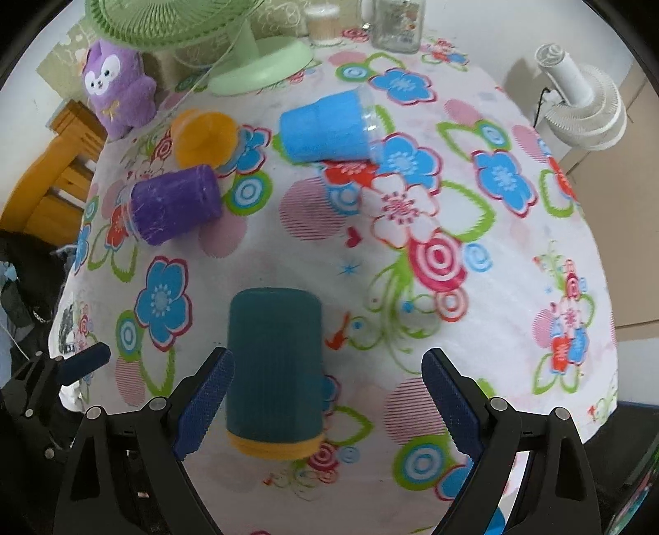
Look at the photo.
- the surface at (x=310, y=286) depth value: 0.21 meters.
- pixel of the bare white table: No bare white table visible.
